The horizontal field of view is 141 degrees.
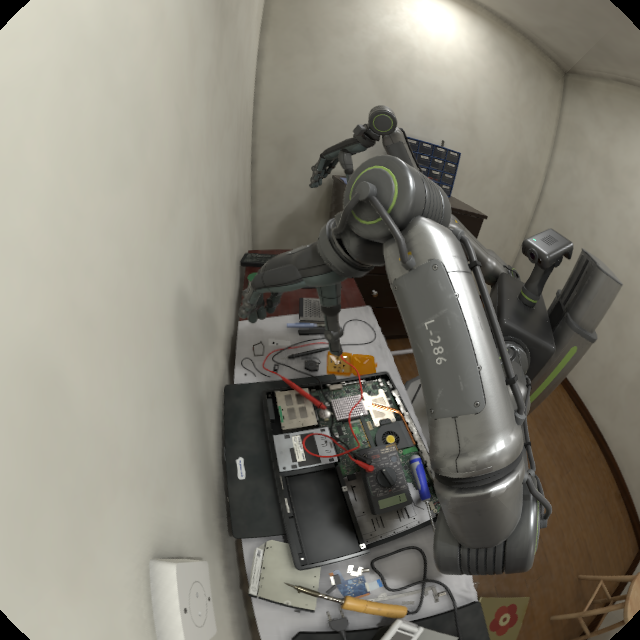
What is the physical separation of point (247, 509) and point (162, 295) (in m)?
0.335

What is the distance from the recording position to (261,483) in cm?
35.7

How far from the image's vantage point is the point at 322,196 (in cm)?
142.7

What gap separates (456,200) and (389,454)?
151.4cm

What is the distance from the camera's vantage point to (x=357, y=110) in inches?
43.33

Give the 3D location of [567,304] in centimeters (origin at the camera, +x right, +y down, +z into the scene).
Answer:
(70.1, -4.4, 49.9)

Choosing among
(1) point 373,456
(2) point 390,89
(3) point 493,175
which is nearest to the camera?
(1) point 373,456

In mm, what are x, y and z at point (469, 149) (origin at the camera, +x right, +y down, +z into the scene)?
(1009, -1151, 1288)

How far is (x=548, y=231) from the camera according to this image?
48.3cm

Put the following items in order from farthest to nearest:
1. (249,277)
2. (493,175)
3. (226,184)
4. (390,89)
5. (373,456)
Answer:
(493,175)
(390,89)
(249,277)
(226,184)
(373,456)

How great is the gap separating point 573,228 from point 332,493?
7.950ft

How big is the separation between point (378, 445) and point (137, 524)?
1.277ft

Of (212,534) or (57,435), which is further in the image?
(212,534)

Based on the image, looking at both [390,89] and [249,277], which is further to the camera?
[390,89]

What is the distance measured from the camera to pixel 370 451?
38.2cm

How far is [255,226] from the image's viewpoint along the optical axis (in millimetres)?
1479

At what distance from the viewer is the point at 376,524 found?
31.1 cm

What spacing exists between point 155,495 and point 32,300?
174mm

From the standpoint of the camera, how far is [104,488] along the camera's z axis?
90mm

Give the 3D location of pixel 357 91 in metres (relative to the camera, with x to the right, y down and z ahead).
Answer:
(0.204, -1.245, 1.022)

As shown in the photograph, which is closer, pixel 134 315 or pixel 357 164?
pixel 134 315

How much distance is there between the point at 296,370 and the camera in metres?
0.554

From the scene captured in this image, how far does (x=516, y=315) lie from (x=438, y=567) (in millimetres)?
610
